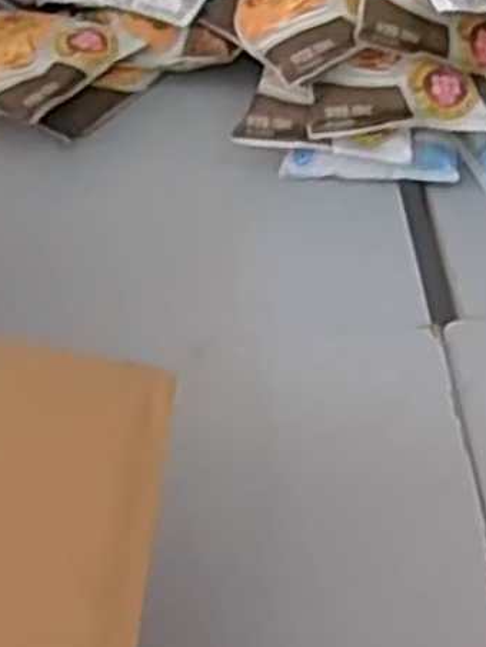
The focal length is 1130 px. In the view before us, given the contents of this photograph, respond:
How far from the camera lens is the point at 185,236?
1.941ft

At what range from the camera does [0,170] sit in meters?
0.63

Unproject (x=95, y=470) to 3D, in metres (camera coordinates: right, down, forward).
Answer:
(-0.045, 0.045, 0.371)

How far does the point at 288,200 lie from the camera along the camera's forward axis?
1.989ft

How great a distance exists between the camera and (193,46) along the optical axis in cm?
66.0

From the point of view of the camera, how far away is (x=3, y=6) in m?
0.70

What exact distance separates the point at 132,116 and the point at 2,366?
0.29 metres

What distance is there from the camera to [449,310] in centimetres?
56.2

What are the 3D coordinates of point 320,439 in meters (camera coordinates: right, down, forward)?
(0.034, 0.049, 0.497)

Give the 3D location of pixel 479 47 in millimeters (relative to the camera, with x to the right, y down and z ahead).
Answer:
(127, -149, 593)

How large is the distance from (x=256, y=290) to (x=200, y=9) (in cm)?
19.1

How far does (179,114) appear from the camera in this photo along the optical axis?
0.66 metres

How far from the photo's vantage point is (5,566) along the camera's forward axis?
34.6 centimetres

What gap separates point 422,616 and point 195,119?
0.33m

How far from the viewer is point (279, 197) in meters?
0.61

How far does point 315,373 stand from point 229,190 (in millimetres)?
138

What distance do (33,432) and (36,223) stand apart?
0.24 meters
